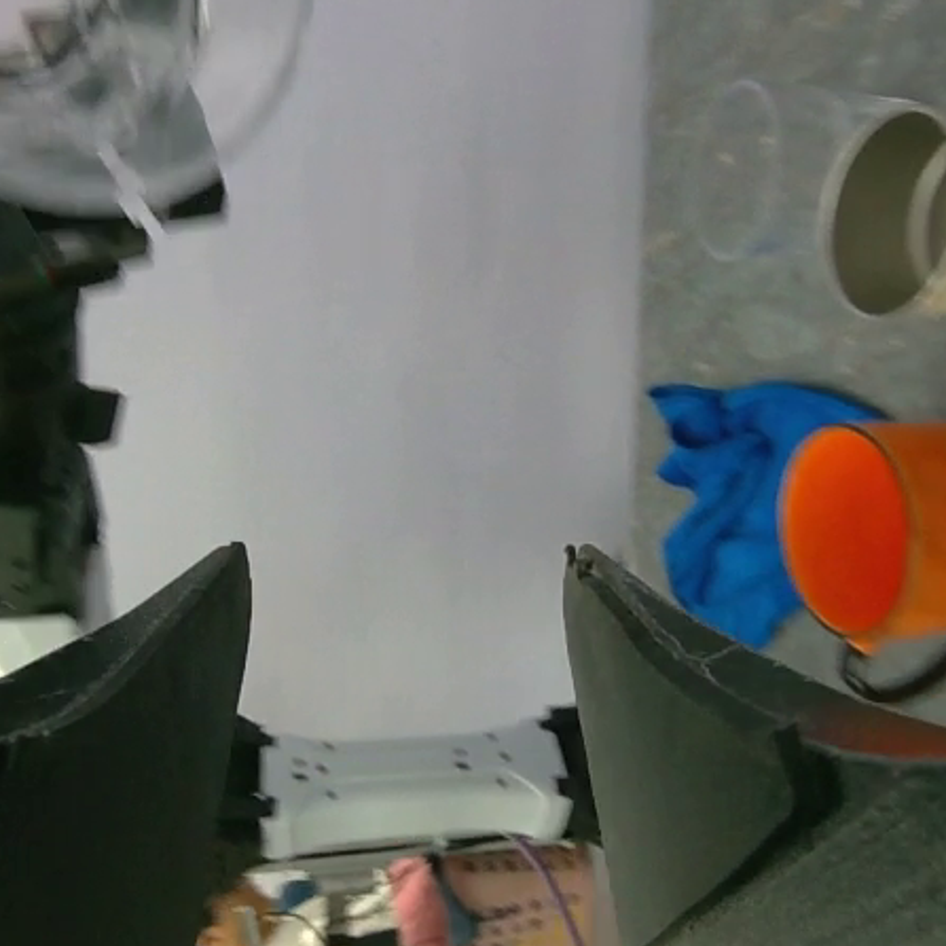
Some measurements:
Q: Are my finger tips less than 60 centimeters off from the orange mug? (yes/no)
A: yes
